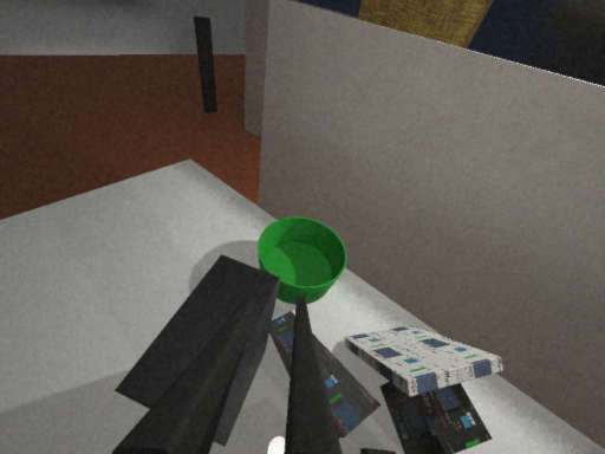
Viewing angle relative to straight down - 46°
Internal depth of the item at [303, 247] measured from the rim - 60mm
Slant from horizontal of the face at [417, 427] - 90°
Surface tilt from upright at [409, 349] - 36°
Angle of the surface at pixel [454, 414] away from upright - 90°
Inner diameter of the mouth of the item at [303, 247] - 141mm
